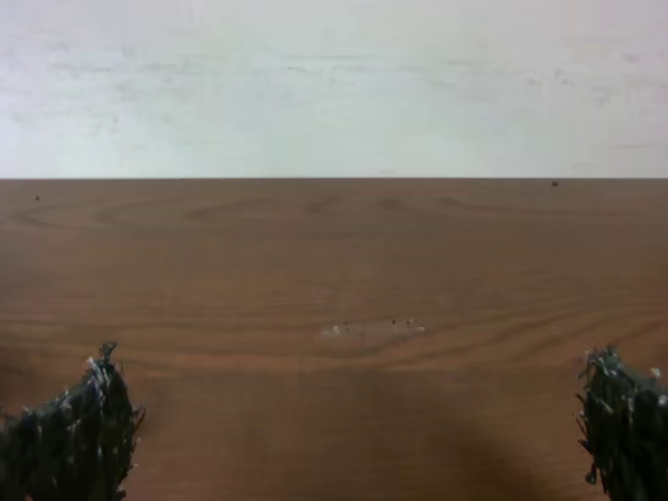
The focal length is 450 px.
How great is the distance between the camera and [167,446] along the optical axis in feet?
0.903

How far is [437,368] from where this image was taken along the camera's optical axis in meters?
0.322

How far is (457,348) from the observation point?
33.7 centimetres

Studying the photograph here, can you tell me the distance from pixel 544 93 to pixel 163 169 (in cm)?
49.8

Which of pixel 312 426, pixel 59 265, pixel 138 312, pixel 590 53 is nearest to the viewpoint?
pixel 312 426

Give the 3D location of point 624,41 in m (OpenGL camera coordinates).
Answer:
(0.350, 0.253, -0.525)

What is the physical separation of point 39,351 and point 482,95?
531 millimetres

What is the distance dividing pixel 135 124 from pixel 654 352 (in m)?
0.591

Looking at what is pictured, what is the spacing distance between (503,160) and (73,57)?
0.543 metres

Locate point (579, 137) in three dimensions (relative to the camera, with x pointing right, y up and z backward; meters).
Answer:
(0.326, 0.151, -0.583)

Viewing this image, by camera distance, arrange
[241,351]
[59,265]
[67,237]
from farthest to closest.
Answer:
[67,237] > [59,265] > [241,351]

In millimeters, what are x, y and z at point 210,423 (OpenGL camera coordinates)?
(-77, -109, -288)

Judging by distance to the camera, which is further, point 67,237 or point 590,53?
point 590,53

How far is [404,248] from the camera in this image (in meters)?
0.458

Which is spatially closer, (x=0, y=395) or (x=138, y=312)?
(x=0, y=395)

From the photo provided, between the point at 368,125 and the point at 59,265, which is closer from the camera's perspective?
the point at 59,265

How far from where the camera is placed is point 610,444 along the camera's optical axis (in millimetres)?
80

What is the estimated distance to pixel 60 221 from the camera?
0.519 metres

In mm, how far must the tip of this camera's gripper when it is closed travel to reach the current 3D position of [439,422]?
212

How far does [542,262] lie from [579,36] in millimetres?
295

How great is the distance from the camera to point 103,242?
0.479 meters

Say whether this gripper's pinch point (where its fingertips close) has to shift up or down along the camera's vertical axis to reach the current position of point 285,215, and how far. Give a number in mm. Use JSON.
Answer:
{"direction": "up", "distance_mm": 75}

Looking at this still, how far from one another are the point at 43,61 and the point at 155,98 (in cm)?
12.6

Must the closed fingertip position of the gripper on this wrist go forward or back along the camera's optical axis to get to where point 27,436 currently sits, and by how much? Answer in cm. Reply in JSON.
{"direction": "back", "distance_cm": 2.2}

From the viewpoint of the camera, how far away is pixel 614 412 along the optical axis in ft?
0.261

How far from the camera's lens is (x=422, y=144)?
585 millimetres

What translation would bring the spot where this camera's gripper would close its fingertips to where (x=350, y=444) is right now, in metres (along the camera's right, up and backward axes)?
(0.007, -0.083, -0.178)
